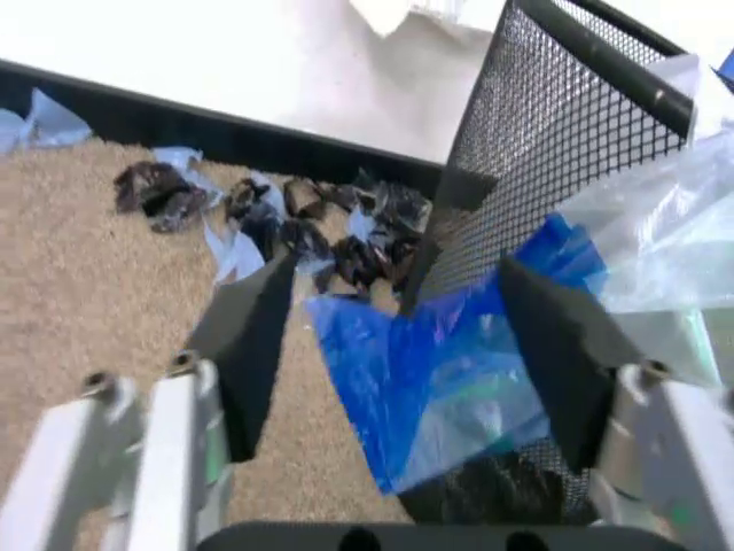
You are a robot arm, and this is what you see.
I'm wondering how far pixel [26, 29] is from pixel [242, 179]. Use millimetres. A rough figure will do.
Answer: 216 mm.
Along the viewing direction, how far away is pixel [135, 309] in millimetres? A rough figure will do.
Answer: 321 mm.
What's the extra depth of pixel [155, 311] beyond pixel [242, 509] in millimetres? A rough figure will do.
Answer: 64 mm.
In this picture, how far from the camera is pixel [26, 29] in millimetres? A rough figure will do.
Answer: 351 mm.
Pixel [242, 179] vs pixel [78, 246], which is nearer the lens?
Answer: Pixel [78, 246].
